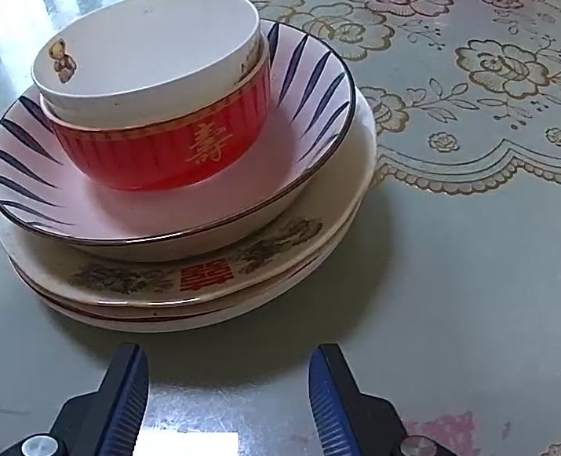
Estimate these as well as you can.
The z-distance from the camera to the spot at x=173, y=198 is 20.8 cm.
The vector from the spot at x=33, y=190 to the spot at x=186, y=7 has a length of 12.0 cm.
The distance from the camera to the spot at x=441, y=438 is 18.0 cm.
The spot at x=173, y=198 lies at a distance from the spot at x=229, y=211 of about 2.6 cm.
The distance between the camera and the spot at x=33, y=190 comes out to 20.4 cm.
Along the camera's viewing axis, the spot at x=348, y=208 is 19.3 cm out.
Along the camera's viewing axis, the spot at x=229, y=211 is 20.4 cm out.
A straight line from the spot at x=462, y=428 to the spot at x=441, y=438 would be 1.0 cm long.
